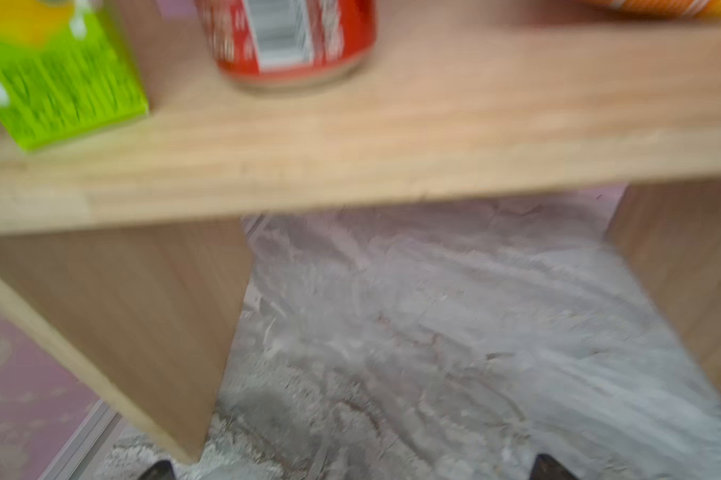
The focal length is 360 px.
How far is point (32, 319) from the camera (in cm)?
14.3
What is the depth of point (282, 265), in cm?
38.6
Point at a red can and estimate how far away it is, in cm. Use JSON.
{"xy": [285, 9], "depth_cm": 11.1}
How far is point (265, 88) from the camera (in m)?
0.128
